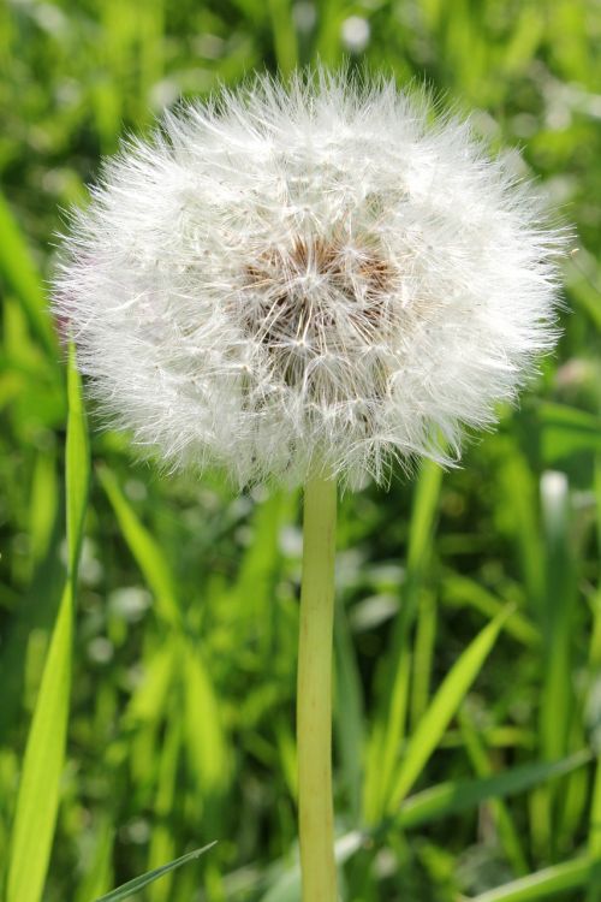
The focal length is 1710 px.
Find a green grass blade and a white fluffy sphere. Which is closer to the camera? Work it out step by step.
Green grass blade: pixel (554, 652), depth ~ 22.5 cm
White fluffy sphere: pixel (307, 283), depth ~ 17.4 cm
Depths: 17.4 < 22.5
Closer to the camera: white fluffy sphere
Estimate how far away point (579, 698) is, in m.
0.232
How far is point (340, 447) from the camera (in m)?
0.167
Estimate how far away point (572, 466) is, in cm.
24.6
